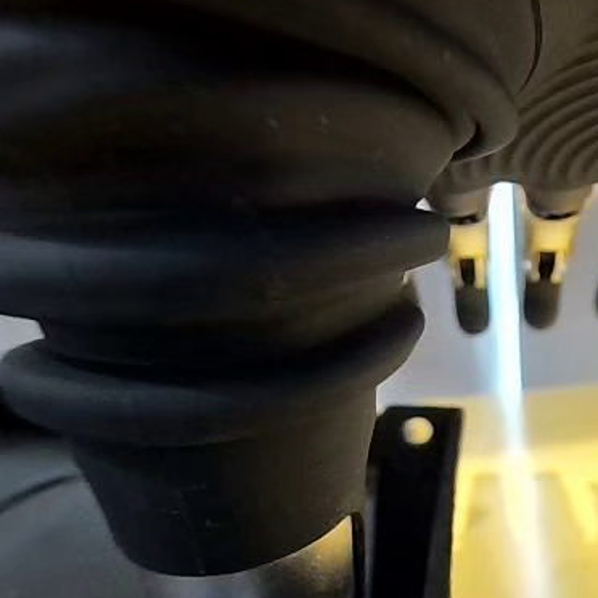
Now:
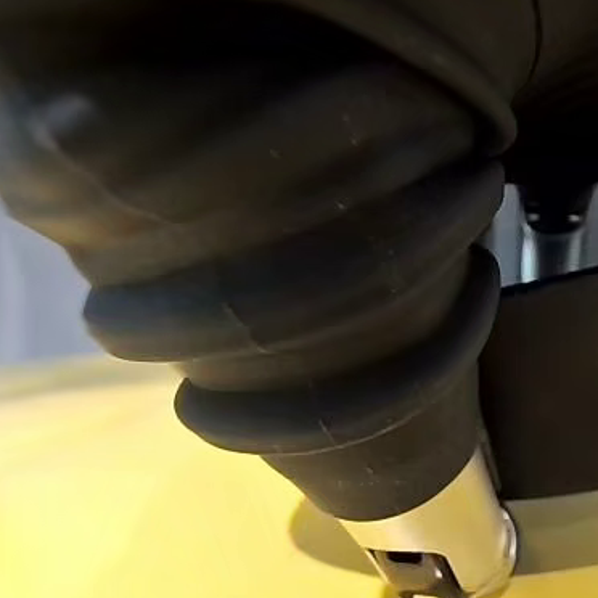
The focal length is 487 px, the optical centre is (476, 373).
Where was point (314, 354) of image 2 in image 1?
on the gripper
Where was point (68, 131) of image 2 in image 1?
on the gripper
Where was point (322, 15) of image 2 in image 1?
on the gripper
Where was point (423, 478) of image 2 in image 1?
on the gripper
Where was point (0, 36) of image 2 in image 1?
on the gripper
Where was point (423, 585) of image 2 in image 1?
on the gripper
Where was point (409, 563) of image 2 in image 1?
on the gripper
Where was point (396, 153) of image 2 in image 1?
on the gripper
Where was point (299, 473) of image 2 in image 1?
on the gripper
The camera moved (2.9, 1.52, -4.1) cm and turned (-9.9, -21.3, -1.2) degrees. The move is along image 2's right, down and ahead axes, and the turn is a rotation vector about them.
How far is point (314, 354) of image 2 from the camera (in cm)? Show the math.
In image 1: it moves with the camera, so can't triangulate
Depth ≈ 5.2 cm
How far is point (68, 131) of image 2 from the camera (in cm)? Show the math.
In image 1: it moves with the camera, so can't triangulate
Depth ≈ 3.8 cm
